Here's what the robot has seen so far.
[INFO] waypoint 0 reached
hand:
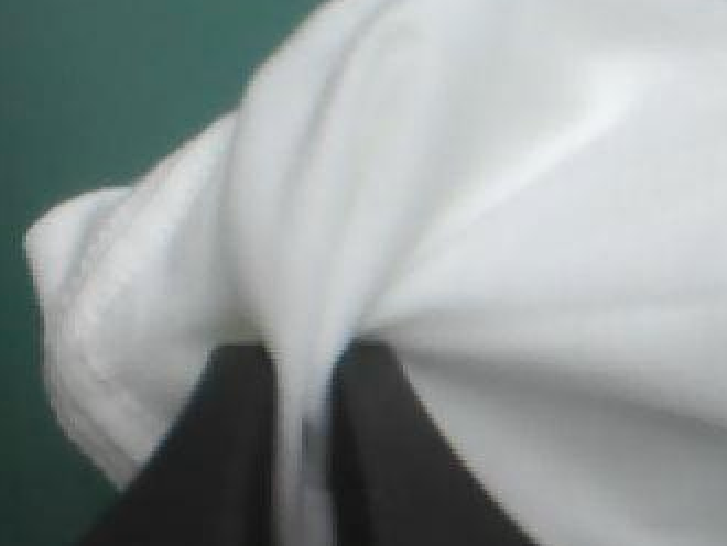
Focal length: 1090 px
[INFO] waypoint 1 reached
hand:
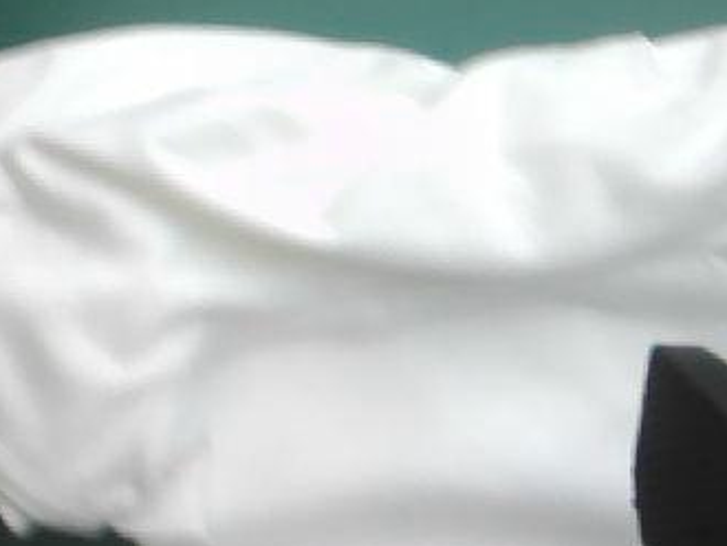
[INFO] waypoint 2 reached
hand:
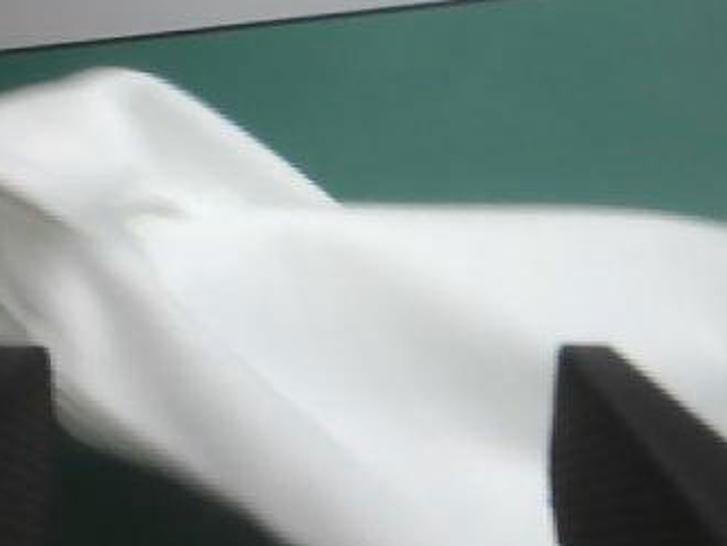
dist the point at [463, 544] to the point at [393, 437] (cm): 3
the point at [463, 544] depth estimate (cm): 25
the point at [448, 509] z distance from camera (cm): 26
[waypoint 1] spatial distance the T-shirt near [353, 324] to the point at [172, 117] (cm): 9
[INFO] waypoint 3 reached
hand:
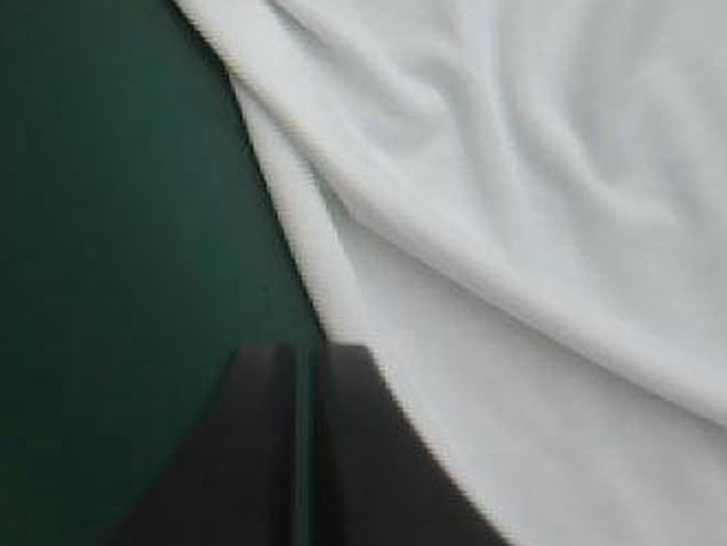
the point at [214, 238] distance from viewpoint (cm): 34
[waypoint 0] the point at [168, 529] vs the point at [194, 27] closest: point at [168, 529]
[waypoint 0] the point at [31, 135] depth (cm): 22
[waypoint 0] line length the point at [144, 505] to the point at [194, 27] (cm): 16
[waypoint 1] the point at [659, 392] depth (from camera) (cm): 12
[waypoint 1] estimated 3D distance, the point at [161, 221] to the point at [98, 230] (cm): 2
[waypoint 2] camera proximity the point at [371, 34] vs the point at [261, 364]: point at [261, 364]
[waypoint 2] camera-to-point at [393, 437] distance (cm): 26
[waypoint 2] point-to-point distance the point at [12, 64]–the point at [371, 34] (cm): 11
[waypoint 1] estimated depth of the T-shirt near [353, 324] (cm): 34
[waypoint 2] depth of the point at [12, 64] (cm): 30
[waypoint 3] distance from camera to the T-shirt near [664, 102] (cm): 35
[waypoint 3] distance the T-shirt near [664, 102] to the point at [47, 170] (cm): 20
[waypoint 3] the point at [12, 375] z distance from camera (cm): 33
